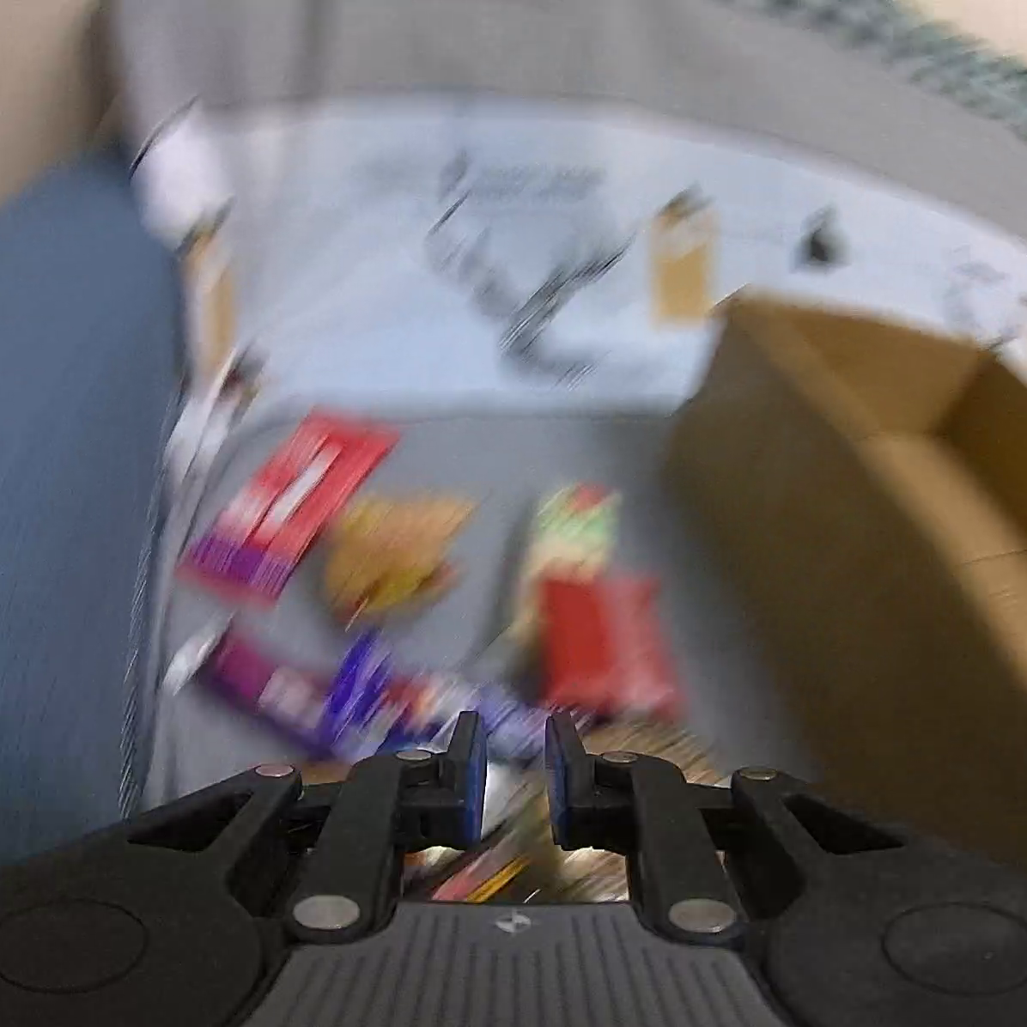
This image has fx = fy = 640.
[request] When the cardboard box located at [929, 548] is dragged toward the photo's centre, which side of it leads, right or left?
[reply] left
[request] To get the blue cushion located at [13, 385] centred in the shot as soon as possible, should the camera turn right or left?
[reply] left
